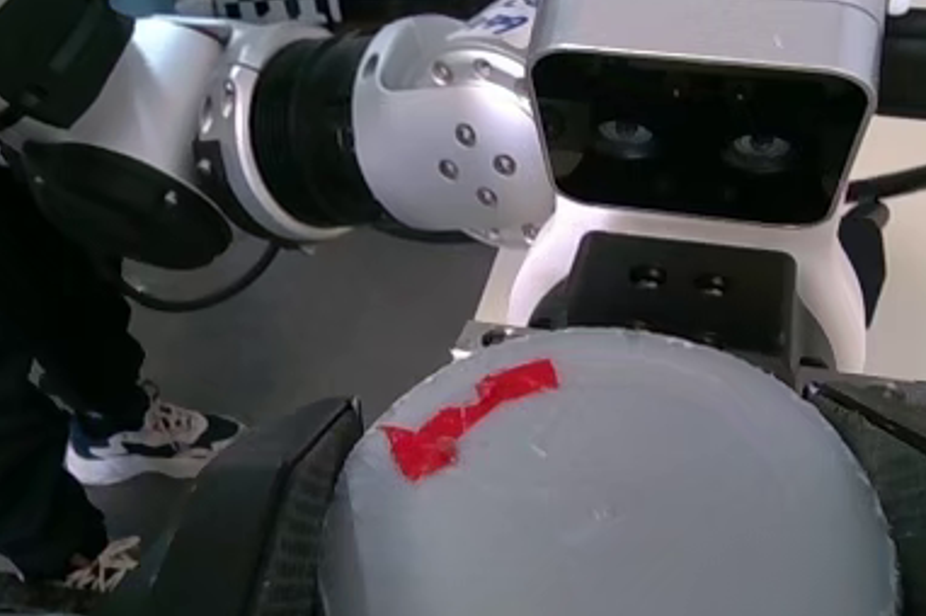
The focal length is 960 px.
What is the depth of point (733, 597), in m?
0.074
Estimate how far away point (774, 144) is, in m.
0.131
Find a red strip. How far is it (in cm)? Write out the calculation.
Position in the image: (427, 449)
Edges: (392, 457), (557, 379)
Size in the image = sqrt((557 - 392)**2 + (457 - 379)**2) = 183 px
True size ~ 1.7 cm
Depth = focal length * true size / size in the image = 960 * 1.7 / 183 = 8.9 cm
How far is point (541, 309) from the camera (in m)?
0.157
